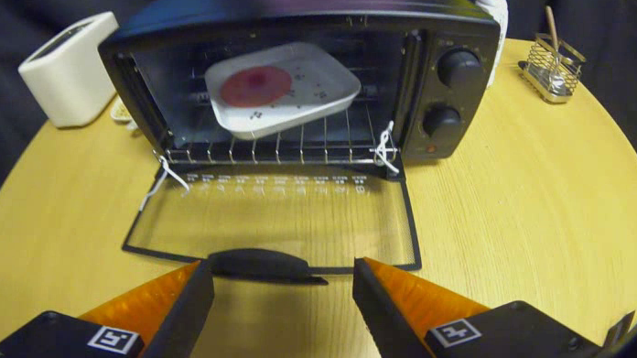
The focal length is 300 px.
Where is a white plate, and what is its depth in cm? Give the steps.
Position in the image: (326, 85)
Edges: (212, 106), (349, 71)
Size in pixels = √((349 − 212)² + (106 − 71)²) = 141 px
True size ≈ 14.8 cm
Depth = focal length × true size ÷ size in pixels = 300 × 14.8 ÷ 141 = 31.5 cm
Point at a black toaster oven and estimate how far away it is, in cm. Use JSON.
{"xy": [411, 37], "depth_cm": 18.7}
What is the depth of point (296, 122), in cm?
27.1
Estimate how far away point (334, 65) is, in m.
0.31
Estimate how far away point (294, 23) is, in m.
0.18
